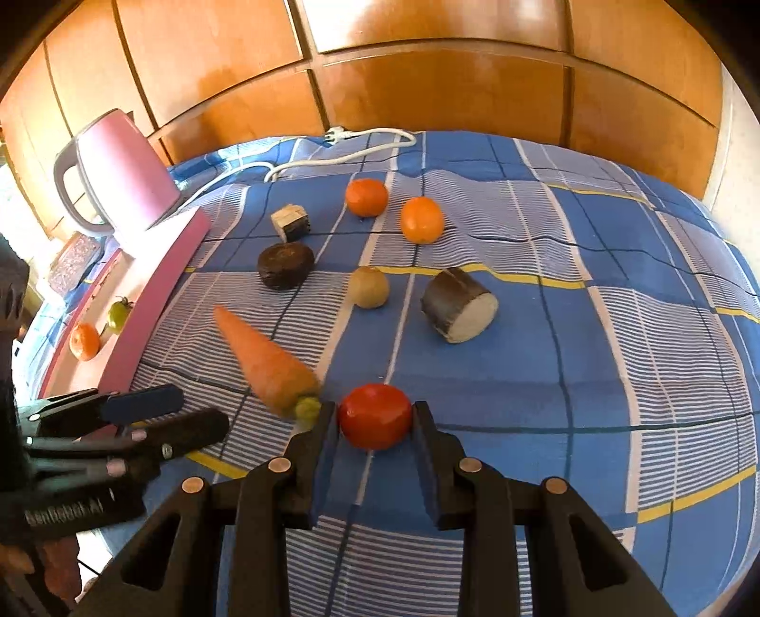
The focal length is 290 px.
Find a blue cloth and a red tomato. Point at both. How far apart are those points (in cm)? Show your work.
Blue cloth: pixel (611, 373), depth ≈ 12.2 cm
Red tomato: pixel (375, 412), depth ≈ 11.0 cm
Offset across the image ≈ 13.2 cm
Depth offset = 12.2 − 11.0 = 1.2 cm
Straight-line distance = √(offset across the image² + depth offset²) = √(13.2² + 1.2²) = 13.3 cm
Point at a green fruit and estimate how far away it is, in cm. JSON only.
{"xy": [125, 305], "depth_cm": 19.5}
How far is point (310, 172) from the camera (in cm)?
31.5
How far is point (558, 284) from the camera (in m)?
0.171
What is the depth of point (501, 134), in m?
0.350
